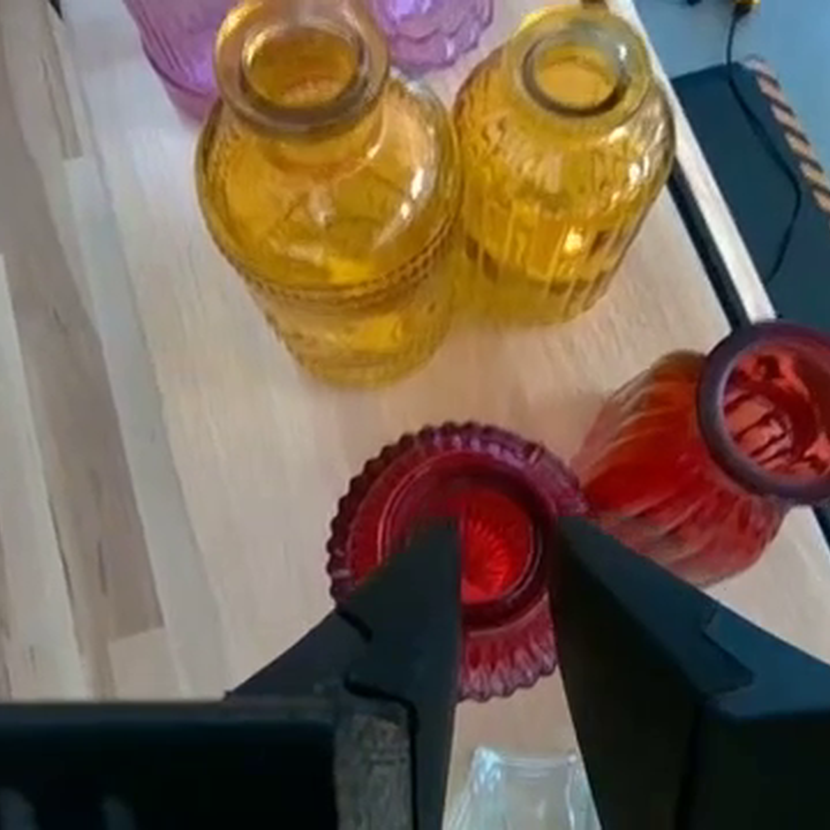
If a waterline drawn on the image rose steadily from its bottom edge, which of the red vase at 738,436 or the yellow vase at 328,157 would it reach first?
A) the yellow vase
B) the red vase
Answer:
B) the red vase
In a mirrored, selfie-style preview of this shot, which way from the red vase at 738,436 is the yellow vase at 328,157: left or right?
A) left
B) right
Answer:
B) right
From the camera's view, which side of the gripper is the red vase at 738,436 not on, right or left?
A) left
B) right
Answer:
A) left
